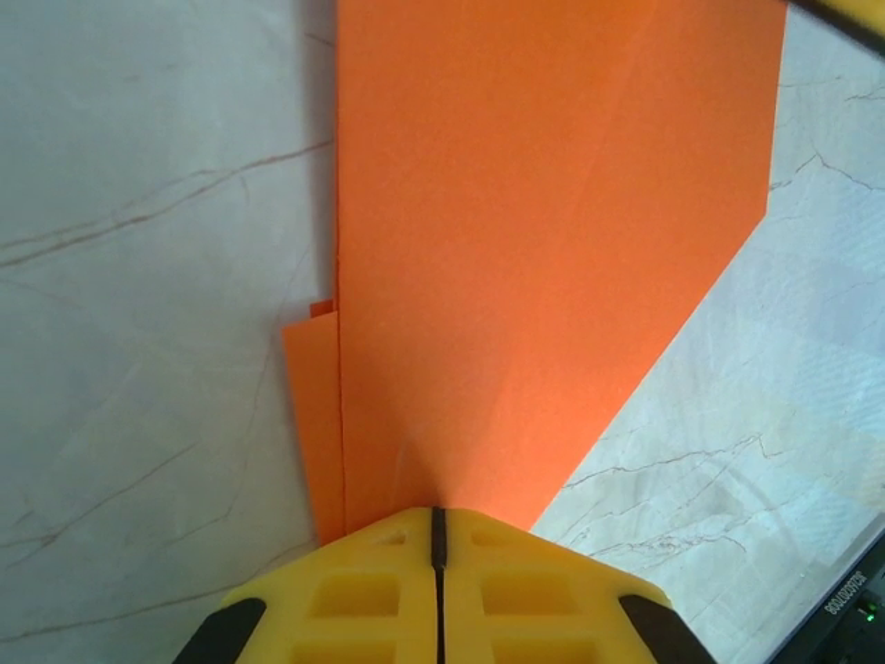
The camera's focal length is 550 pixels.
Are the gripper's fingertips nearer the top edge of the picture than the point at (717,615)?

Yep

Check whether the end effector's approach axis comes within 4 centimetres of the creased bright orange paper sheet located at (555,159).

Nope

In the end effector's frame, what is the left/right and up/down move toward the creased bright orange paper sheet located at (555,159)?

0.018 metres to the right / 0.060 metres up

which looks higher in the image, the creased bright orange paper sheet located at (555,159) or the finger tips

The creased bright orange paper sheet located at (555,159)

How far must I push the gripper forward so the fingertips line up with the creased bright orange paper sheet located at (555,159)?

Roughly 0.020 metres

